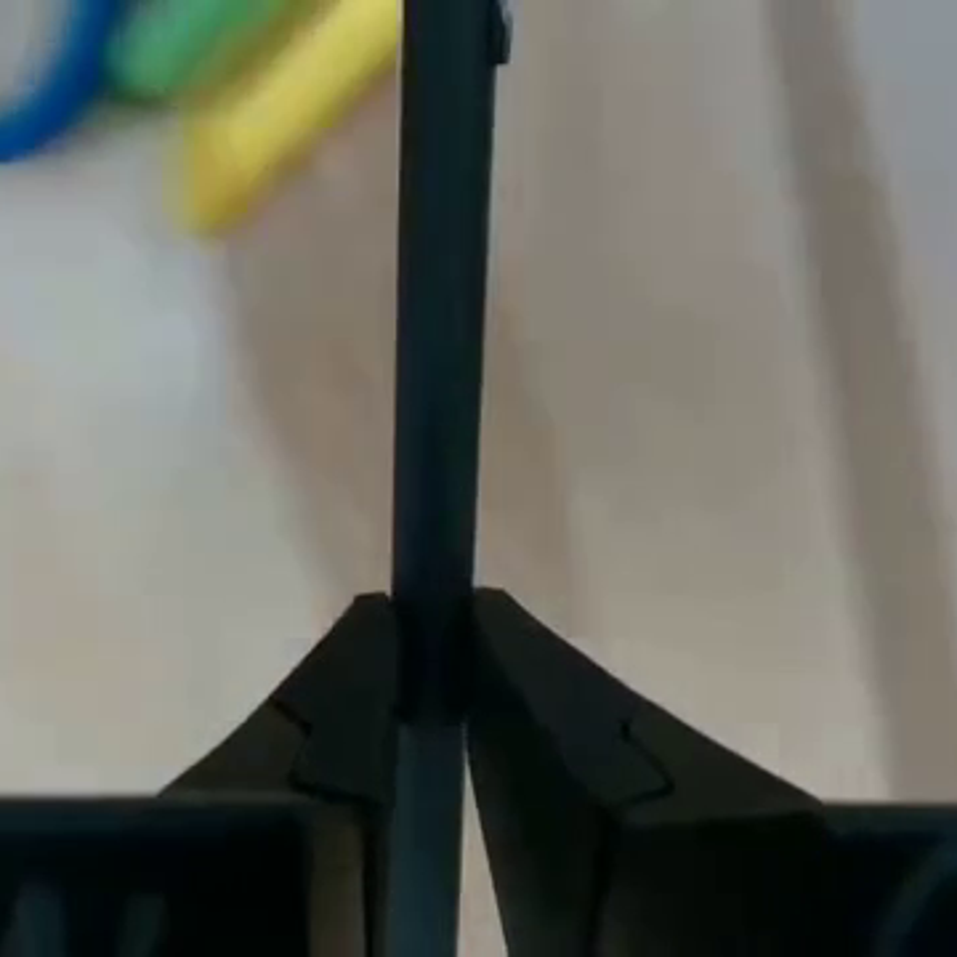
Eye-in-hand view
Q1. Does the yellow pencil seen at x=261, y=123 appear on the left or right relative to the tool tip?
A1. Going by the photo, left.

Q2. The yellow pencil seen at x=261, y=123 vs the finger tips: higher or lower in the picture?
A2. In the picture, the yellow pencil seen at x=261, y=123 appears higher than the finger tips.

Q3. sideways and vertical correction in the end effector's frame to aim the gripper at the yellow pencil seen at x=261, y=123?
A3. Go 2 cm left and 6 cm up.

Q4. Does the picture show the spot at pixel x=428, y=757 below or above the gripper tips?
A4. The spot at pixel x=428, y=757 appears below the gripper tips in the picture.

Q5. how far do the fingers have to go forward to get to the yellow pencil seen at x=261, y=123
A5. About 4 cm along the axis.

